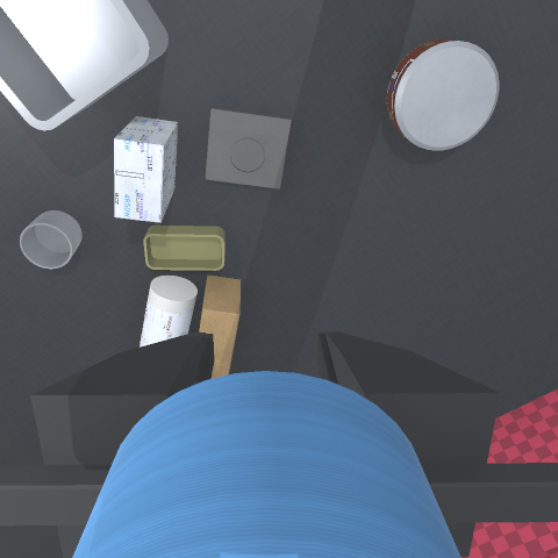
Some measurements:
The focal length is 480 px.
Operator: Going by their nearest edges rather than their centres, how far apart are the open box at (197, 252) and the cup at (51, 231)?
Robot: roughly 63 mm
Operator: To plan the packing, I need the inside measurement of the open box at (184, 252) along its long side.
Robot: roughly 72 mm
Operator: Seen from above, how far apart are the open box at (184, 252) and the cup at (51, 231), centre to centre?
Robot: roughly 125 mm
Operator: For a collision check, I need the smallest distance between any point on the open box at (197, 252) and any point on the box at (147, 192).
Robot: roughly 38 mm
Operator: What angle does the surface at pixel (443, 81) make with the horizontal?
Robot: roughly 0 deg
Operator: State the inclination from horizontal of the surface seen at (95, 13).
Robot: roughly 0 deg
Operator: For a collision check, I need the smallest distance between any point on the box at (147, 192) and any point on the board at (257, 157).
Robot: roughly 28 mm
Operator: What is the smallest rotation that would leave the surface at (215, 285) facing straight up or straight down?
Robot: roughly 90 deg
